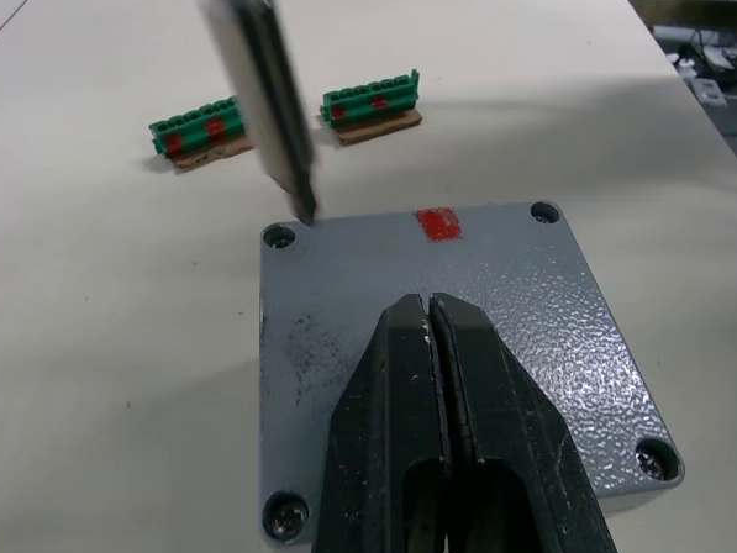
distance point (238, 141) to the grey lid seen at (493, 270) (centimetres)	13.5
closer to viewer point (447, 354) vs point (345, 299)	point (447, 354)
nearer to lens (point (238, 141) / point (501, 300))	point (501, 300)
depth of point (578, 331) (centimetres)	10.2
